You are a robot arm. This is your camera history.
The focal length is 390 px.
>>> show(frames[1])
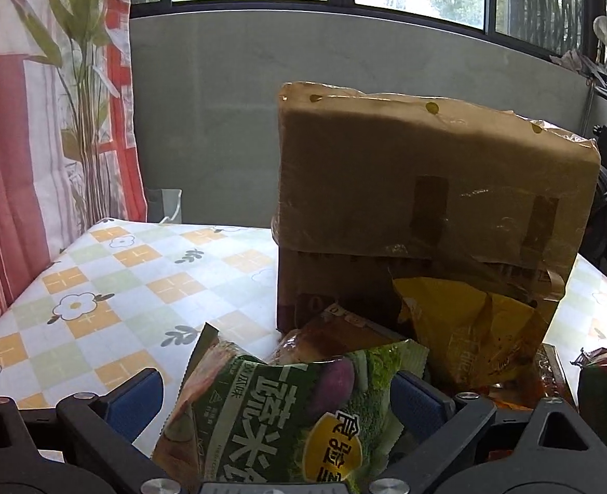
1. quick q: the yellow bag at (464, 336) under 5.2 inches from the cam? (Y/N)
N
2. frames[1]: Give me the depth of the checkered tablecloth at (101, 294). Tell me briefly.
Estimated at 16 inches.
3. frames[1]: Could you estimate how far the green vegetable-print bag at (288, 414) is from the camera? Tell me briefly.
It's 7 inches away.
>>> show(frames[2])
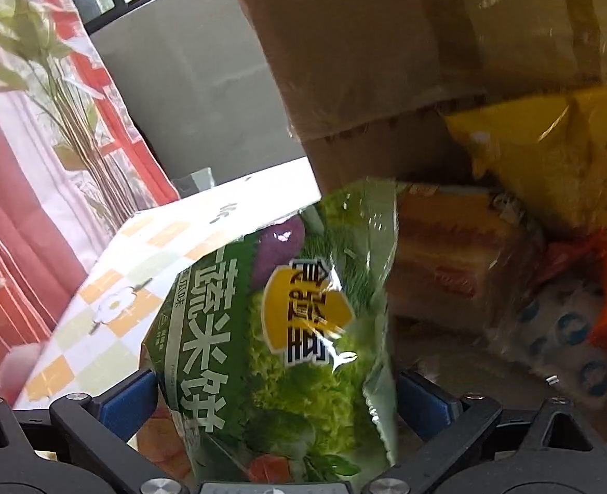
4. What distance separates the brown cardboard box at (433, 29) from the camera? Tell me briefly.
Close to 9 inches.
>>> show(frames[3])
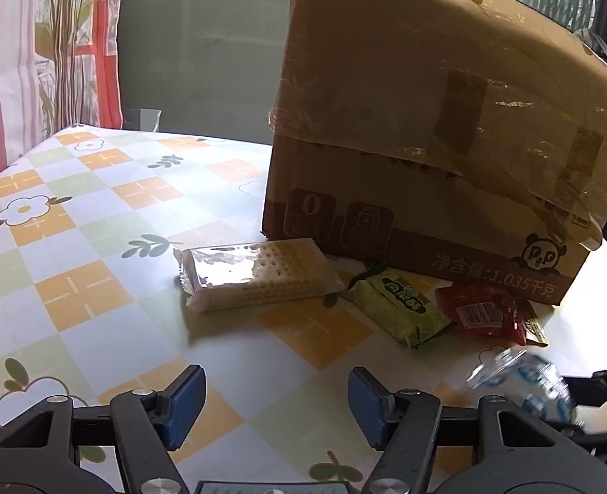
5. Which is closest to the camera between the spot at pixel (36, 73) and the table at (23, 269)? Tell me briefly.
The table at (23, 269), by the look of it.
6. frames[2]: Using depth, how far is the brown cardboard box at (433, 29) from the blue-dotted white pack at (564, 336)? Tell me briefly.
roughly 8 inches
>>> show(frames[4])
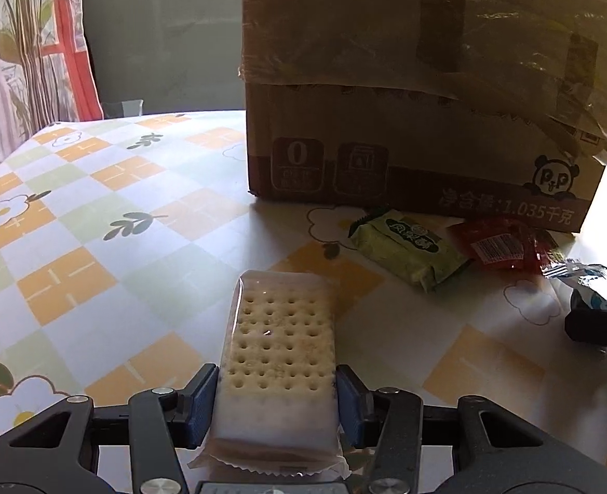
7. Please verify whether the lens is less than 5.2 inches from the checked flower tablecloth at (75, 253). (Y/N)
N
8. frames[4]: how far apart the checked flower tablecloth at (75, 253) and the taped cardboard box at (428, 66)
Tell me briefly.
Straight line: 10 inches.
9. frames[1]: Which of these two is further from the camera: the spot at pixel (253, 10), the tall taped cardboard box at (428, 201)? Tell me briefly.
It would be the spot at pixel (253, 10).
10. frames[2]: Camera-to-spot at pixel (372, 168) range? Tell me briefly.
11 inches, roughly.
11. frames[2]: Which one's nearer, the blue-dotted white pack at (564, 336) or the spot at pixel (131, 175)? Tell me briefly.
The blue-dotted white pack at (564, 336) is nearer the lens.
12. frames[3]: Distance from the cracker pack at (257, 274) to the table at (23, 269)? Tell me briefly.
I'd say 7 inches.
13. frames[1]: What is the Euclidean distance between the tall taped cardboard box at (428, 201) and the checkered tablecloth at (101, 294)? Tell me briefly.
15 inches
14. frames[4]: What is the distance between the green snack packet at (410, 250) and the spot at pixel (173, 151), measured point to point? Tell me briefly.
Roughly 10 inches.
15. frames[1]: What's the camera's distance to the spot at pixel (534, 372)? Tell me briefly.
12 inches from the camera.
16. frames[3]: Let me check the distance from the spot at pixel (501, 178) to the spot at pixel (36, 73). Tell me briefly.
It comes to 23 inches.
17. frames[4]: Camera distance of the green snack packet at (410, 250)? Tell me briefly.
About 9 inches.
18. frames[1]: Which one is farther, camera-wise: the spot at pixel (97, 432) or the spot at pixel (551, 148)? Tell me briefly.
The more distant is the spot at pixel (551, 148).
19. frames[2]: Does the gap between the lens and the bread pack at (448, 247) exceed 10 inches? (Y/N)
N
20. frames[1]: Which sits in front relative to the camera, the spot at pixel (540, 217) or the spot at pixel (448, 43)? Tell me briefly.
That would be the spot at pixel (540, 217).
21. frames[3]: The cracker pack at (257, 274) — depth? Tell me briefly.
It's about 10 inches away.
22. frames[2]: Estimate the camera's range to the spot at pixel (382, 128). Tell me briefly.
10 inches, roughly.
